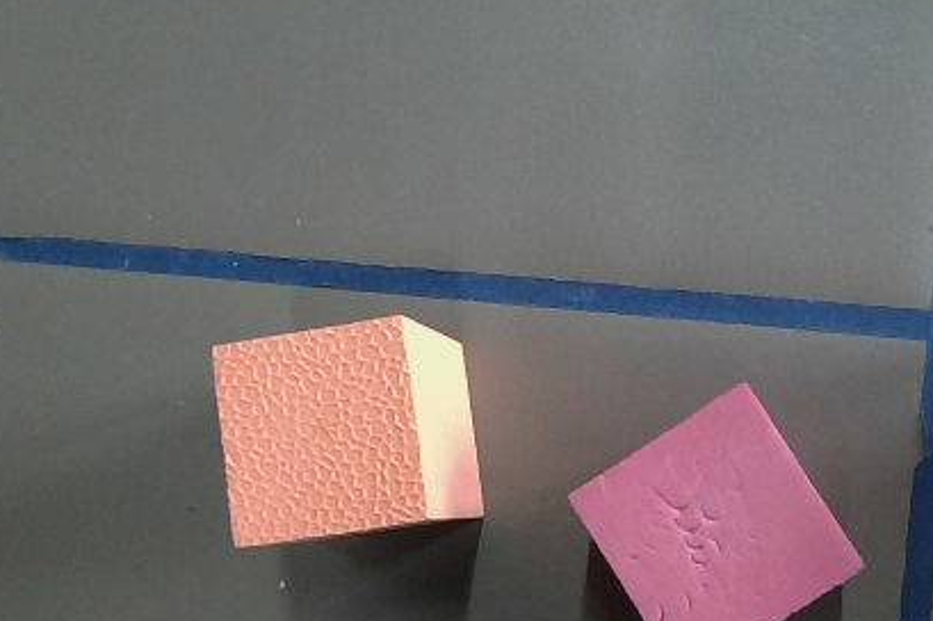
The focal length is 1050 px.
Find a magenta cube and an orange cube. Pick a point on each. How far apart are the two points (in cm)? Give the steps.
Magenta cube: at (715, 530), depth ≈ 29.2 cm
Orange cube: at (345, 462), depth ≈ 30.3 cm
Gap in the image plane ≈ 10.7 cm
Depth gap = 30.3 - 29.2 = 1.1 cm
Distance = √(gap in the image plane² + depth gap²) = √(10.7² + 1.1²) = 10.8 cm
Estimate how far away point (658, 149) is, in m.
0.356
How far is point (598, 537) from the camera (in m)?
0.295
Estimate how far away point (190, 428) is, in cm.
37.4
